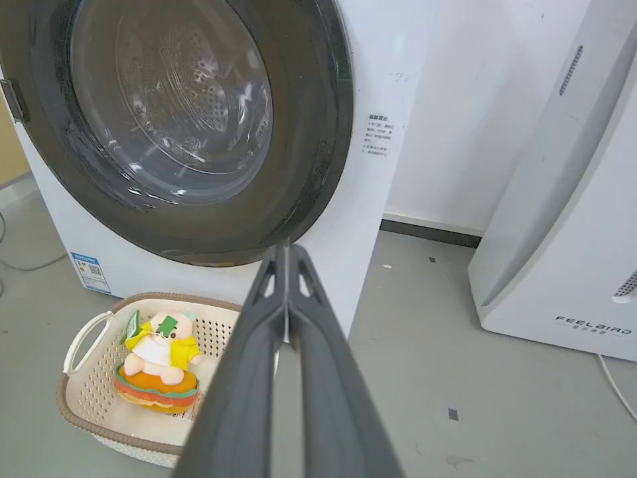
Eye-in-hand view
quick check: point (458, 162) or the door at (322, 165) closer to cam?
The door at (322, 165).

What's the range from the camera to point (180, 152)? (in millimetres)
~489 mm.

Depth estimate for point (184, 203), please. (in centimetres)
~49.5 cm.

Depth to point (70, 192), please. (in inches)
~19.0 in.

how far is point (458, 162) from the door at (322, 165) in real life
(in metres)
~0.642 m.

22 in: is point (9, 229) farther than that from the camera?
Yes.

